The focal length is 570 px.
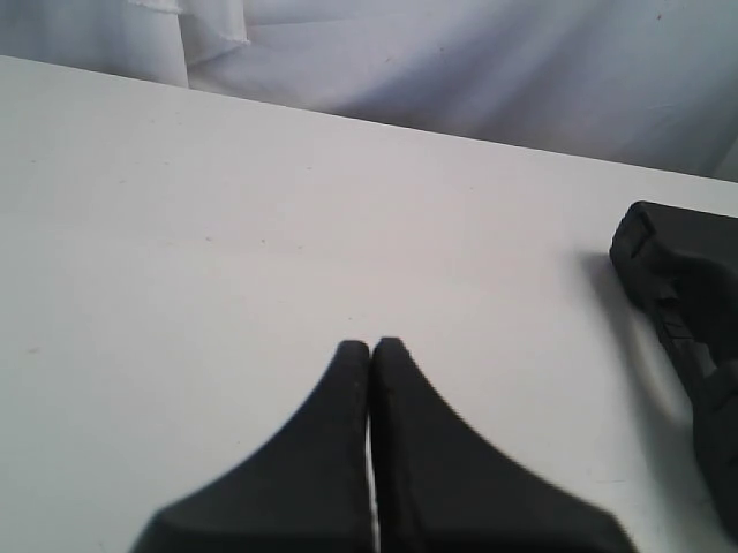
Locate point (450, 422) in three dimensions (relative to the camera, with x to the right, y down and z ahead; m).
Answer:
(0.012, 0.025, 0.083)

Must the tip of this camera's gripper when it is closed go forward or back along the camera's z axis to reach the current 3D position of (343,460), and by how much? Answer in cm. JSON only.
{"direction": "back", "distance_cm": 4.9}

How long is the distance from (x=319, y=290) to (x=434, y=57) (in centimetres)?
51.4

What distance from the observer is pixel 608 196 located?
23.78 inches

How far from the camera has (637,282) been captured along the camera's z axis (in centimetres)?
43.1

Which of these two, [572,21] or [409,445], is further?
[572,21]

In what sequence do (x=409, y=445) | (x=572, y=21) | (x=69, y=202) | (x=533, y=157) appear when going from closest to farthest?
(x=409, y=445), (x=69, y=202), (x=533, y=157), (x=572, y=21)

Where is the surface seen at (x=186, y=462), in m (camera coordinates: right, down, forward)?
(-0.092, 0.108, 0.291)

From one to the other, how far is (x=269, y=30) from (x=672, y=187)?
57.1 centimetres

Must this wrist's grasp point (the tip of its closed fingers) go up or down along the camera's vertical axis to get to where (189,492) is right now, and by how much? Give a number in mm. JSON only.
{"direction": "down", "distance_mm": 85}

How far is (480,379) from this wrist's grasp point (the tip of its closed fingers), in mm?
257

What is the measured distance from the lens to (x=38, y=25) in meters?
0.79

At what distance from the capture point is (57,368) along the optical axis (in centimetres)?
33.0

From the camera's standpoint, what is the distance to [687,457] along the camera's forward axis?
0.33 m

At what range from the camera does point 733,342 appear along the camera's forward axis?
35.9 centimetres

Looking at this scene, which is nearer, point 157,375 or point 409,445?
point 409,445

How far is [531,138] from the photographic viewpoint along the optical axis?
0.88 m

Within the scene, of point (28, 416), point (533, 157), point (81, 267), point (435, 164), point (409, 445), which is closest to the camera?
point (409, 445)

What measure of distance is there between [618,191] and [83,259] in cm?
52.1

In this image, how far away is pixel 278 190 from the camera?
0.53m

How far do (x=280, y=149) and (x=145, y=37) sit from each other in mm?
337

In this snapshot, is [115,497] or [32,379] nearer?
[115,497]

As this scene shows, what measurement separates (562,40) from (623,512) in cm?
67.2

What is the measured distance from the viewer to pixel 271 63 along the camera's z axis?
2.769 ft

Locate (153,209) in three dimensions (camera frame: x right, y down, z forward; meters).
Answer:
(-0.178, -0.035, 0.475)

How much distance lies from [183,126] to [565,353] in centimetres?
45.0

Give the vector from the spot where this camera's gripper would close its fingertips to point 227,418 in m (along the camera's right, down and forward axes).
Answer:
(-0.079, 0.061, 0.195)
